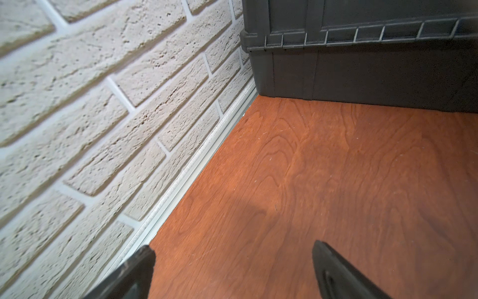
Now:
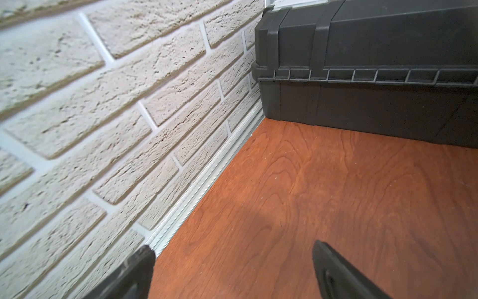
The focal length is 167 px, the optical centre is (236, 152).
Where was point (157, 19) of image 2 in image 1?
out of view
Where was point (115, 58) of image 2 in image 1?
[69, 22]
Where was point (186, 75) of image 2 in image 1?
[164, 47]
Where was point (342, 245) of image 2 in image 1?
[343, 227]
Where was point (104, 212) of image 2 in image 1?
[82, 205]
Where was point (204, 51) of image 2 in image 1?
[184, 17]
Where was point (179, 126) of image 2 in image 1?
[162, 107]
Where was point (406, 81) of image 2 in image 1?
[418, 37]
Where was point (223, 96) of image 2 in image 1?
[211, 73]
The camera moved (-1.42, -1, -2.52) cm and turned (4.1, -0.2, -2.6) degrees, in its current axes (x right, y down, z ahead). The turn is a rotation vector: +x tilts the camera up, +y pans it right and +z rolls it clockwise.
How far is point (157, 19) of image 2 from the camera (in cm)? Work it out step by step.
Match in image 1: out of view, so can't triangulate
Estimated depth ~ 21.8 cm
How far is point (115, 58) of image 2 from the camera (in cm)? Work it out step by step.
Match in image 1: (69, 22)
Lens distortion: small, but non-square pixels can throw off triangulation
Estimated depth ~ 19.3 cm
